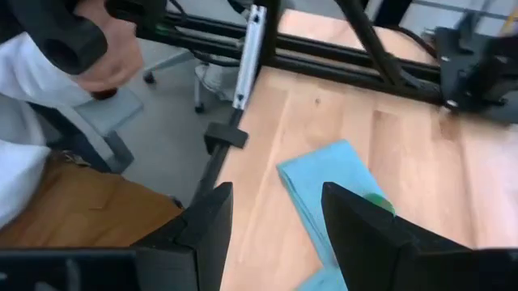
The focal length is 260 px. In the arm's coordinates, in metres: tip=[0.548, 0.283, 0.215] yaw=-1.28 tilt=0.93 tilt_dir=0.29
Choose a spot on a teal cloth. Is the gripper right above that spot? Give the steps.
Teal cloth: pixel (329, 165)
Where the gripper would land: (264, 269)
Offset right in the image ~ 0.093 m
Offset up in the image ~ 0.135 m
Image right, in the arm's axes = (cos(yaw), sin(yaw)) = (cos(-1.28), sin(-1.28)) = (0.287, -0.958)
Image up, in the arm's axes = (-sin(yaw), cos(yaw)) = (0.958, 0.287)
Move = offset right * image right + offset up * image up = 0.093 * (0.287, -0.958) + 0.135 * (0.958, 0.287) = (0.156, -0.050) m
Goal = tip + move = (0.548, 0.283) + (0.156, -0.050) = (0.704, 0.233) m
Length of the move = sqrt(0.156**2 + (-0.050)**2) = 0.164 m
Lined up (within 0.02 m)? 0.164 >= 0.02, so no
